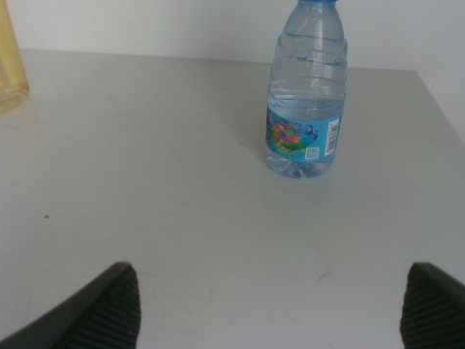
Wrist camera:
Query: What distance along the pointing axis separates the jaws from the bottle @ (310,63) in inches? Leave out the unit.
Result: 9.6
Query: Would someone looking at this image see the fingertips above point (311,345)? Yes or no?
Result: yes
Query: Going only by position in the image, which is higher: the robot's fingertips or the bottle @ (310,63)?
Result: the bottle @ (310,63)
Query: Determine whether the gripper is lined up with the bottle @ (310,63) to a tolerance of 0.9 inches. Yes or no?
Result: no
